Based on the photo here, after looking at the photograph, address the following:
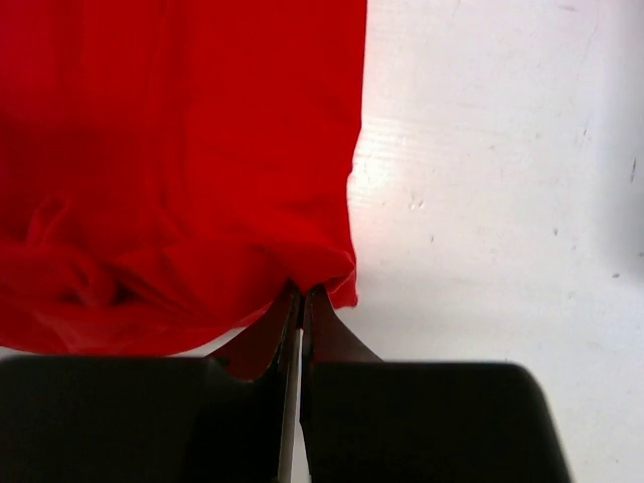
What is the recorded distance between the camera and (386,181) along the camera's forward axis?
240mm

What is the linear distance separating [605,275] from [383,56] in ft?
0.656

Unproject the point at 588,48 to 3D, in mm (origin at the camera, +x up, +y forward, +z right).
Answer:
(125, 245, 167)

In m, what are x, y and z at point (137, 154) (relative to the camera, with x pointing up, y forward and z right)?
(0.053, 0.222, -0.105)

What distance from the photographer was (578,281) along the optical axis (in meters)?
0.254

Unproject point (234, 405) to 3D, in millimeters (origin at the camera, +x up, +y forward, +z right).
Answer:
(-18, 45, -10)

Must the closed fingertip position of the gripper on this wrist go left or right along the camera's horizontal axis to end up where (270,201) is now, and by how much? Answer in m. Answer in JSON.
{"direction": "left", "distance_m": 0.024}

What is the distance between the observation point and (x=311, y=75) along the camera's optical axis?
226mm

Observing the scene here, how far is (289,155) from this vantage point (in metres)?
0.229

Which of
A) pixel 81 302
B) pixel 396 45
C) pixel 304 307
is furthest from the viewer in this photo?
pixel 396 45

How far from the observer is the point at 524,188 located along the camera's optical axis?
0.811 ft

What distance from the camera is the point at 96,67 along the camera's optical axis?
8.48 inches

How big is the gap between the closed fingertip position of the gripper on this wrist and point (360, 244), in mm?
98

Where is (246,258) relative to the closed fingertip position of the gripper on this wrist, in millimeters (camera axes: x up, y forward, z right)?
(11, 74, -37)

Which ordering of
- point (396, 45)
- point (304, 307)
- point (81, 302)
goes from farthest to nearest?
point (396, 45) → point (81, 302) → point (304, 307)

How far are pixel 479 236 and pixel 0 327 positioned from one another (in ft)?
0.926

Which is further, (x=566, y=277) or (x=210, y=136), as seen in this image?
(x=566, y=277)

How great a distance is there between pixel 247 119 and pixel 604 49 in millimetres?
227

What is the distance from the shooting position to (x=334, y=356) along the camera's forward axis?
0.260 ft

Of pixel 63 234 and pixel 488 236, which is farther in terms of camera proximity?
pixel 488 236

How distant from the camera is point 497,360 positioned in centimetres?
25.3

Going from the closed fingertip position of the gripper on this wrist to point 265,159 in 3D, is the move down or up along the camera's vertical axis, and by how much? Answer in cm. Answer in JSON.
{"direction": "up", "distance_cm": 6.7}

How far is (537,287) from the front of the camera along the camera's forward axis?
0.252m

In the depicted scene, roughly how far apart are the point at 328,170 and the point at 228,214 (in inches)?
2.48

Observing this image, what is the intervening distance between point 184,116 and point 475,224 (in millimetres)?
185

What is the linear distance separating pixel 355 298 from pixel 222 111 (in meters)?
0.134
